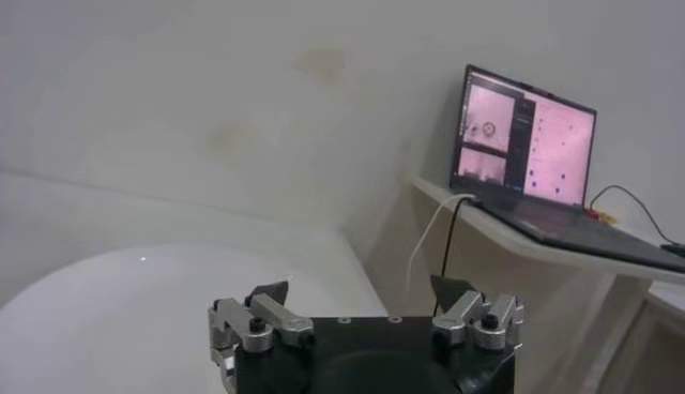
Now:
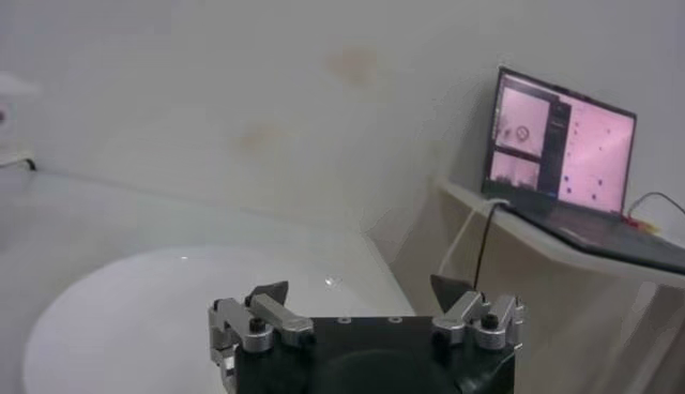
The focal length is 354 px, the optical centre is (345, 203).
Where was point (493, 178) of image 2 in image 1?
[461, 173]
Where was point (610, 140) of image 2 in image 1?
[572, 136]
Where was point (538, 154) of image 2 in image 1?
[505, 150]
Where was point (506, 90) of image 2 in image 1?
[473, 87]
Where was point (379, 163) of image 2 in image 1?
[349, 159]
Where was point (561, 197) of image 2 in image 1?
[526, 191]
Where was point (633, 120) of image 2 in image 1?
[593, 116]
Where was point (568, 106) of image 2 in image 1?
[533, 103]
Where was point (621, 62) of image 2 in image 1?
[581, 61]
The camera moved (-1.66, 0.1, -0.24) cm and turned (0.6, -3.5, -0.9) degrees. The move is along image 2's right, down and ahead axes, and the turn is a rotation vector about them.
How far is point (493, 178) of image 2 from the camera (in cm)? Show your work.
Same point in image 1: (461, 173)
Lens distortion: small
Without the rotation = (461, 173) rotated by (-0.6, 3.5, 0.9) degrees = (486, 178)
Parallax in x = 486 - 493 = -7 px, too small to triangulate
Depth ≈ 67.9 cm
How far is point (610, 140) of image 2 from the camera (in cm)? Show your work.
Same point in image 1: (572, 136)
Lens distortion: small
Without the rotation = (572, 136) rotated by (-0.6, 3.5, 0.9) degrees = (604, 141)
Parallax in x = 604 - 610 = -6 px, too small to triangulate
Depth ≈ 76.1 cm
